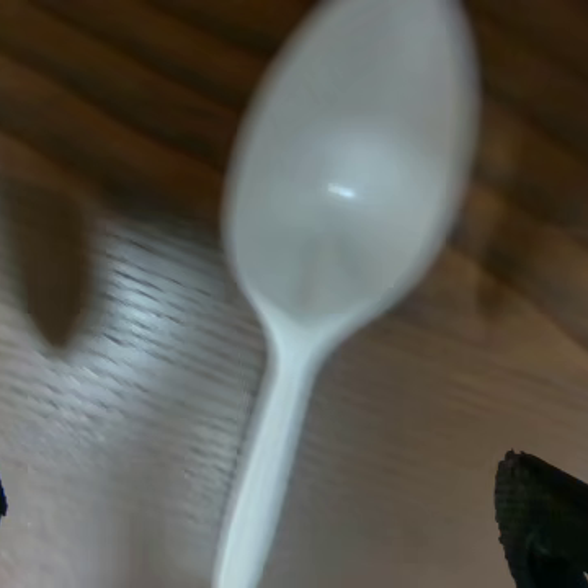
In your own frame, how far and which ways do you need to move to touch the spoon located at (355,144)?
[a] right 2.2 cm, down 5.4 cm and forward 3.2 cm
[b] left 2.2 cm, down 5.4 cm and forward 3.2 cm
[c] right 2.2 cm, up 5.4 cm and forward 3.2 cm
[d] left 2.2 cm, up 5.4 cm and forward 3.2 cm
[c] right 2.2 cm, up 5.4 cm and forward 3.2 cm

